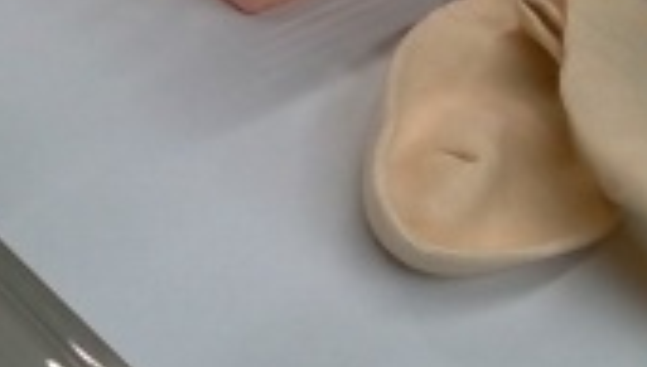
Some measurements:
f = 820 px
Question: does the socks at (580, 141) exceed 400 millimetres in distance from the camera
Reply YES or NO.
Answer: NO

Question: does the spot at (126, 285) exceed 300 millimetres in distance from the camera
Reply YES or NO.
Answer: NO

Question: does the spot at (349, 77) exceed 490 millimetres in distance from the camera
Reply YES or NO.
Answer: NO

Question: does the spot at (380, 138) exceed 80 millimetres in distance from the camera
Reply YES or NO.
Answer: YES

